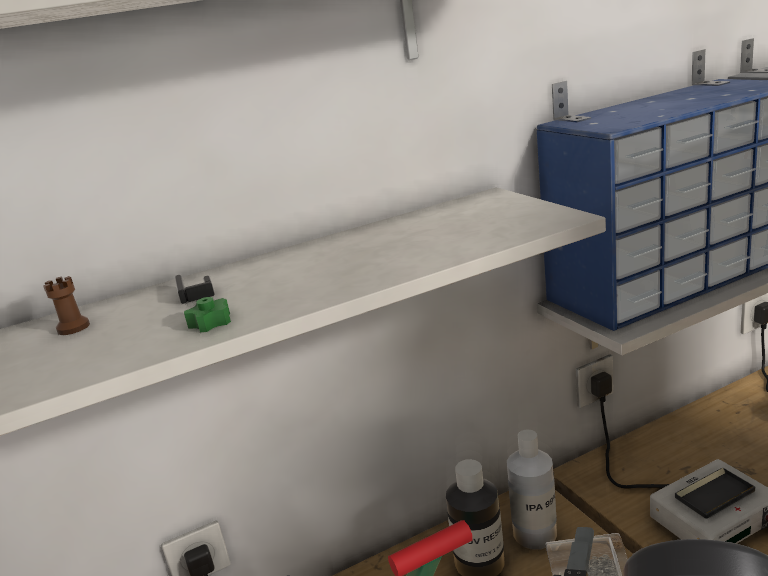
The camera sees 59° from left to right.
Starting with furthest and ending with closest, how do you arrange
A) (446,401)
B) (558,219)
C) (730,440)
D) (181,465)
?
(730,440)
(446,401)
(181,465)
(558,219)

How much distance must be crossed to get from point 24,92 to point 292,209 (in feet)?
1.12

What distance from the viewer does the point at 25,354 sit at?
72.6 cm

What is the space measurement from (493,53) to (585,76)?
18.0 centimetres

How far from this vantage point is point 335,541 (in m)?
1.13

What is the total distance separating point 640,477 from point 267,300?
820 millimetres

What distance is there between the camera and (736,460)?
123.5cm

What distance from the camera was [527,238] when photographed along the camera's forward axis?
2.724ft

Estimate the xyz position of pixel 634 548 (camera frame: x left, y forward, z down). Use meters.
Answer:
(-0.405, 1.104, 0.421)

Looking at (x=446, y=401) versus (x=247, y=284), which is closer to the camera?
(x=247, y=284)

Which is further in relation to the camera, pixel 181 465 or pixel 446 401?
pixel 446 401

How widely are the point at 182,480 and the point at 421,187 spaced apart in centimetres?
54.4

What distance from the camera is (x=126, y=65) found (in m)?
0.79

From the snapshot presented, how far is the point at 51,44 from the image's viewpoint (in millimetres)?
751

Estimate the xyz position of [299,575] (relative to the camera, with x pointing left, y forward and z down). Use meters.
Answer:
(0.138, 1.114, 0.469)

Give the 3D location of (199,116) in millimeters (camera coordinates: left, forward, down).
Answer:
(227, 841, -211)

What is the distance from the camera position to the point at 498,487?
126.0cm

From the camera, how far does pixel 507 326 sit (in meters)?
1.16

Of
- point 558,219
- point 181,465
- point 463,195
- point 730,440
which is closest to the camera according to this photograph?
point 558,219

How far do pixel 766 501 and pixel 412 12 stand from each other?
90.5 cm

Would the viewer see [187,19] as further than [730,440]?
No

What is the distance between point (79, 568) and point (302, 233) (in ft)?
1.82

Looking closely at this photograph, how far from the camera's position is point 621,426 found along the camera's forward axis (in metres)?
1.36
